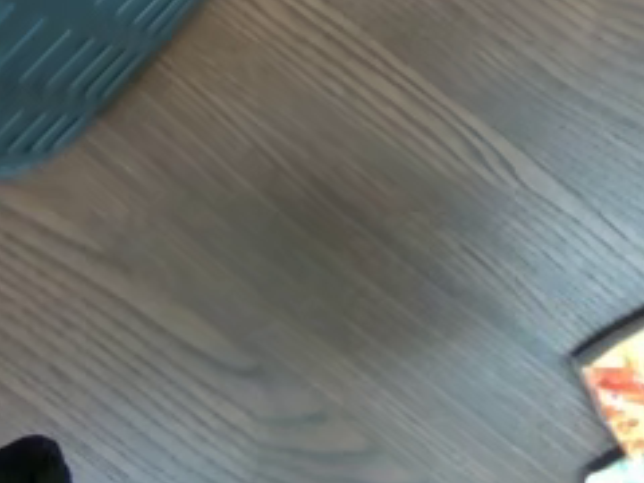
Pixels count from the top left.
The point at (127, 127) sits 45.8 centimeters from the camera.
The point at (339, 250) appears at a camera distance of 44.6 centimeters.
The camera depth at the point at (597, 140) is 42.6 centimeters.
